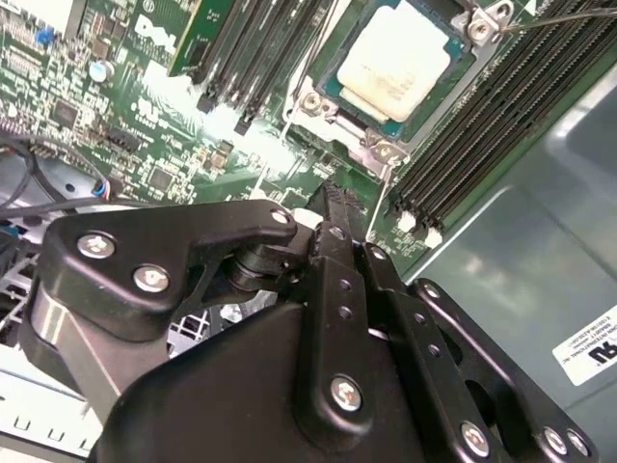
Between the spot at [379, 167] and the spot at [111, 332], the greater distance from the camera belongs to the spot at [379, 167].
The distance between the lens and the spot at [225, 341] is 7 cm.
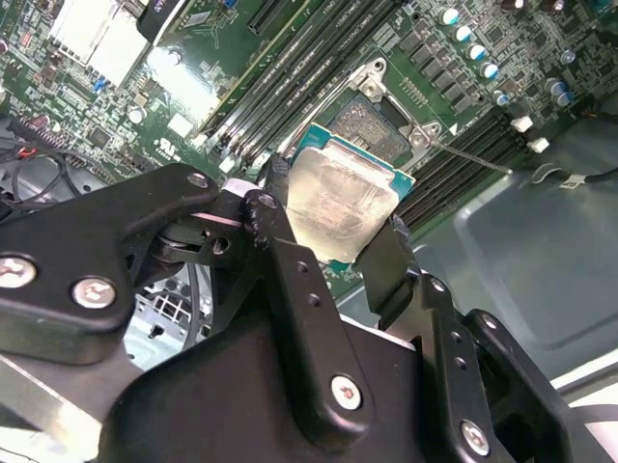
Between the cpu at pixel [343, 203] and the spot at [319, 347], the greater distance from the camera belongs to the cpu at pixel [343, 203].
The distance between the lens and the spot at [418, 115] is 25 cm.
